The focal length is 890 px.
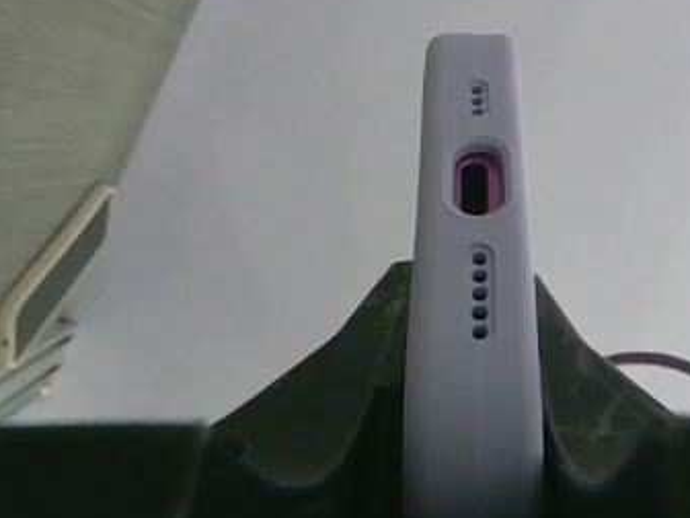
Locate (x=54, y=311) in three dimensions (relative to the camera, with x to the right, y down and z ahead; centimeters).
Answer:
(-23.0, 4.0, 76.2)

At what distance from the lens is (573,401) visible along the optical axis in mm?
87

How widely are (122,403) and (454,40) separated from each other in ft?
2.661

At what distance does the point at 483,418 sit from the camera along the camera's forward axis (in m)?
0.083

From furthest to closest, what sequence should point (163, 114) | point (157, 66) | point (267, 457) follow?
point (163, 114)
point (157, 66)
point (267, 457)

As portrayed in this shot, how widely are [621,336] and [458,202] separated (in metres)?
0.801

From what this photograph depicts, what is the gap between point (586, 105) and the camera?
2.701ft

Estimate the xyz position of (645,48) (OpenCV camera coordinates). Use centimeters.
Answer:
(29.1, -20.2, 81.2)

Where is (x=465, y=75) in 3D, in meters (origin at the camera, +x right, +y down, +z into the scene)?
(0.016, -0.025, 0.117)

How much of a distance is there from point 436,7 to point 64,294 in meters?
0.410

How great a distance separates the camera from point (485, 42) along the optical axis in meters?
0.122

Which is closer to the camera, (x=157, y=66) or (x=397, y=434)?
(x=397, y=434)

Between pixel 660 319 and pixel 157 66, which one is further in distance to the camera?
pixel 660 319

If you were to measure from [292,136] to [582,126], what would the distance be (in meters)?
0.276

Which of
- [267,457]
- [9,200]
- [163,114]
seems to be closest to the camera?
[267,457]

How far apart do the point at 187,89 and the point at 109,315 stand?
0.731 ft

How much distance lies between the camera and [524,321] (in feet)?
0.297

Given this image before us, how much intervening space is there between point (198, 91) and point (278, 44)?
0.280ft

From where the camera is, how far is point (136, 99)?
75.4 centimetres

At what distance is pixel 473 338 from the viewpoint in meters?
0.089

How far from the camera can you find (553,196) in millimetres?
838

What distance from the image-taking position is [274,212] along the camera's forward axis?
0.851m

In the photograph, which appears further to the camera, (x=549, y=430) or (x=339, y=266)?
(x=339, y=266)
